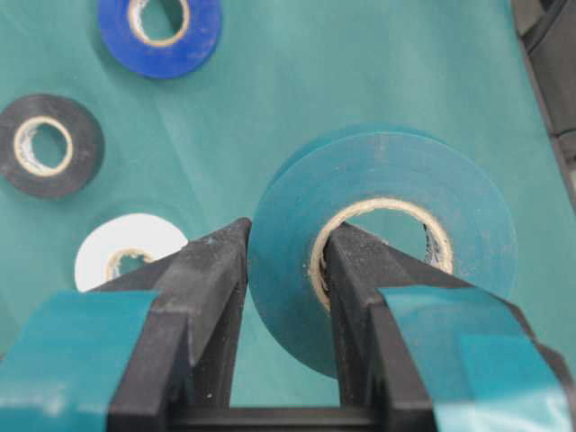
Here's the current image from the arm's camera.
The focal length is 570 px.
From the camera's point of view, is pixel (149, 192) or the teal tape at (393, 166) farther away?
pixel (149, 192)
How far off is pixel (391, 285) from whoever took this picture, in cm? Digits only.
9.4
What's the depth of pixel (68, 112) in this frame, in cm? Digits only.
36.1
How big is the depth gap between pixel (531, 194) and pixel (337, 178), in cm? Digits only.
25.7
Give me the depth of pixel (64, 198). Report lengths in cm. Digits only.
38.8
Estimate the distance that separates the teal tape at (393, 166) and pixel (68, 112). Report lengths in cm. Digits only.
28.7
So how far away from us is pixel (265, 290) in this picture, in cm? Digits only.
14.2
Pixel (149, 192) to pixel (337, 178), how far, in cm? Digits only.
27.6
